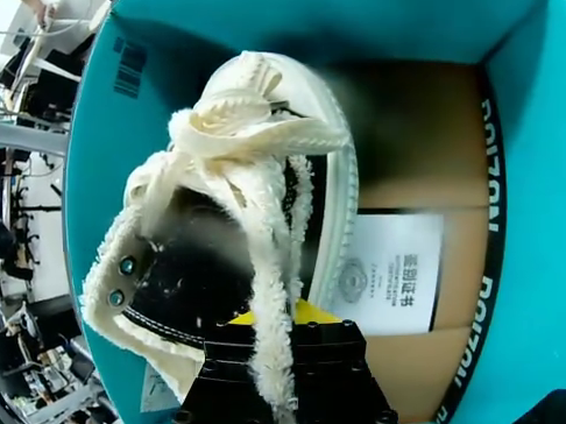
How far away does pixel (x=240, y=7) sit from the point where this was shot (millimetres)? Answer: 119 mm
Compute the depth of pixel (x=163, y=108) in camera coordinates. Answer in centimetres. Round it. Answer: 16 cm
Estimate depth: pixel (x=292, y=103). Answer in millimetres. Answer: 107 mm
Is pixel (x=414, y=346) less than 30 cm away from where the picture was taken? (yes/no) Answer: yes
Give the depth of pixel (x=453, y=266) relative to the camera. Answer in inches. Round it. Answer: 7 in
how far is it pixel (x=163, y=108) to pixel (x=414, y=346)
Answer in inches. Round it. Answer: 12 in
